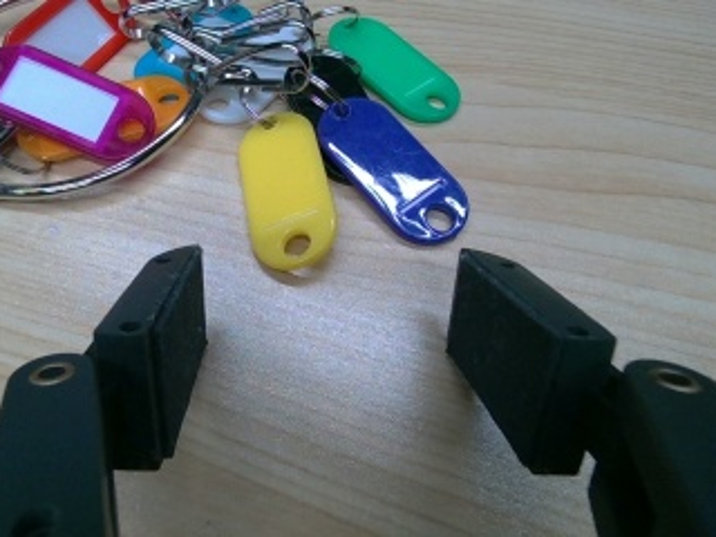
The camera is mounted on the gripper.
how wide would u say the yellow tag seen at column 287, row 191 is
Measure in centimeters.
Around 2.1 cm across.
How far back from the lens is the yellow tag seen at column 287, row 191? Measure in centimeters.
Roughly 12.0 cm from the viewpoint.
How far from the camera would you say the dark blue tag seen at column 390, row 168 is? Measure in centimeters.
About 12.5 cm.
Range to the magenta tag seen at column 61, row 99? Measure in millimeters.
Around 128 mm.
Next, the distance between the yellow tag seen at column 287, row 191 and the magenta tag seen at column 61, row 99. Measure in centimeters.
I'd say 6.6 cm.
